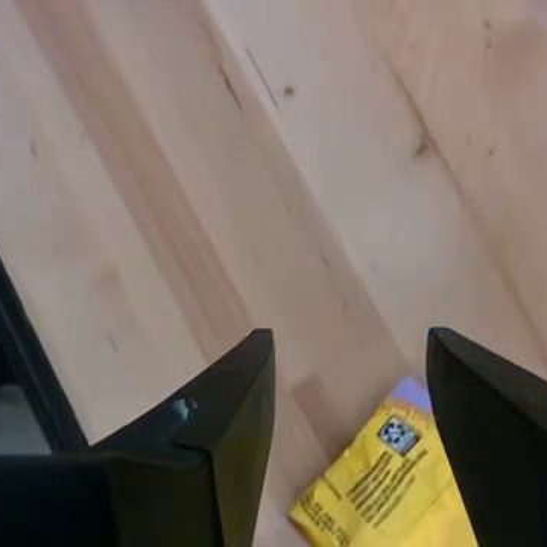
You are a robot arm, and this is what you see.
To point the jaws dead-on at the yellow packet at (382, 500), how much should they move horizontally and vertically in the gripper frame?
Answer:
You'd move 11 millimetres to the right and 74 millimetres down.
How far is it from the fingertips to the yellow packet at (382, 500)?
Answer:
Around 82 millimetres to the yellow packet at (382, 500).
